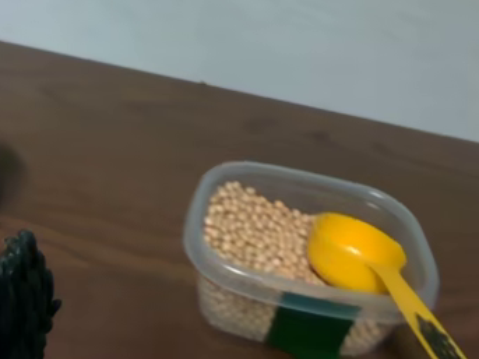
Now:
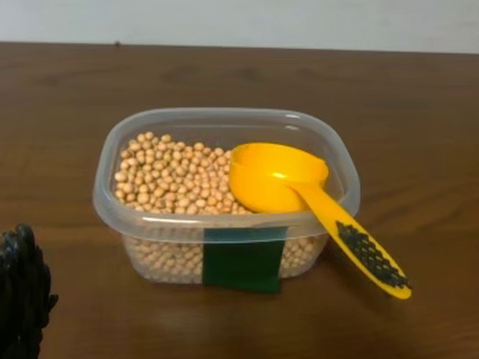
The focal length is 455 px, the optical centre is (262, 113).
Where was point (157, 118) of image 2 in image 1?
[247, 170]
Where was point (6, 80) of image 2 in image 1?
[101, 100]
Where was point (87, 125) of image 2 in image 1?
[169, 158]
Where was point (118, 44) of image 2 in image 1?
[203, 83]
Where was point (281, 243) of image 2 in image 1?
[350, 322]
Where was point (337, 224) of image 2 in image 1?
[417, 317]
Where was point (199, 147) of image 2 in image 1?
[278, 205]
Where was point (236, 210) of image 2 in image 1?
[310, 277]
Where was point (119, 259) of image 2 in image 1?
[186, 298]
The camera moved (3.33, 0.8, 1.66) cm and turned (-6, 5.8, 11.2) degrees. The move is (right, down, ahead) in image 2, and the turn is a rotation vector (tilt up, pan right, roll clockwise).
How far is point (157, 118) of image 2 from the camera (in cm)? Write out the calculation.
In image 1: (247, 170)
Lens distortion: small
With the camera's turn undone = (247, 170) rotated by (6, -5.8, -11.2) degrees = (208, 129)
Disparity in x = 208 − 157 = 51 px
Pixels from centre = 208 − 262 = -54 px
Depth = (focal length × move right − pixels from centre × move ahead) ÷ disparity = (455 × 3.33 − (-54) × 1.66) ÷ 51 = (1515.15 − (-89.64)) ÷ 51 = 1604.79 ÷ 51 = 31.5 cm
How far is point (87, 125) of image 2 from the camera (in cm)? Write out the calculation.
In image 1: (169, 158)
Lens distortion: small
With the camera's turn undone = (169, 158) rotated by (6, -5.8, -11.2) degrees = (127, 133)
Disparity in x = 127 − 87 = 40 px
Pixels from centre = 127 − 262 = -135 px
Depth = (focal length × move right − pixels from centre × move ahead) ÷ disparity = (455 × 3.33 − (-135) × 1.66) ÷ 40 = (1515.15 − (-224.1)) ÷ 40 = 1739.25 ÷ 40 = 43.5 cm
